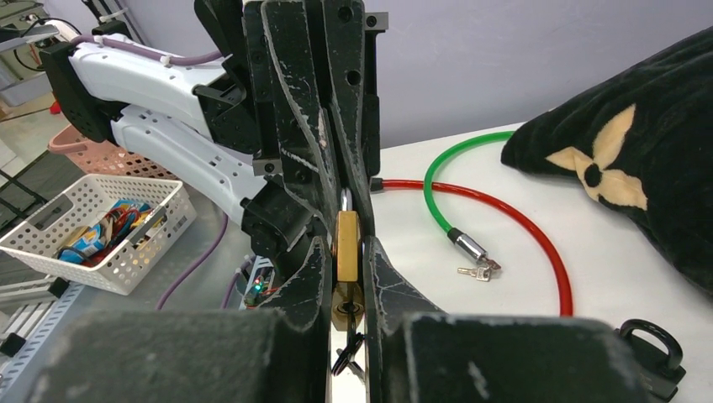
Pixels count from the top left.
What depth would a depth sensor at the camera report for the point at (460, 262)? Use centimetres. Leave out the unit.
47.8
I'm trying to figure out if the point at (480, 136) or the point at (104, 186) is closer to the camera. Which?
point at (480, 136)
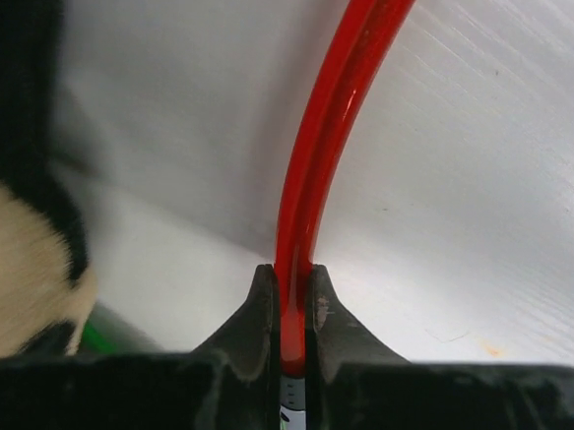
What depth would a depth sensor at the camera report for the point at (113, 98)? Use centimetres. Leave out the unit.
13.1
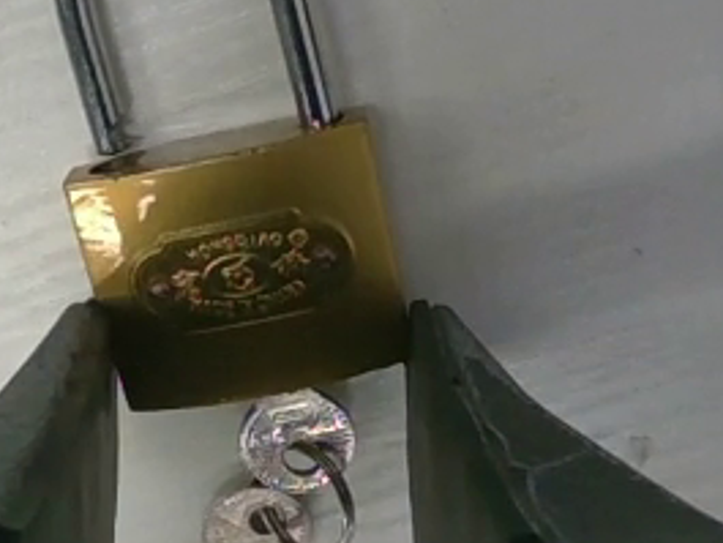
What depth would a depth sensor at the camera report for the point at (377, 195)? Use centimetres. Leave out the unit.
13.9
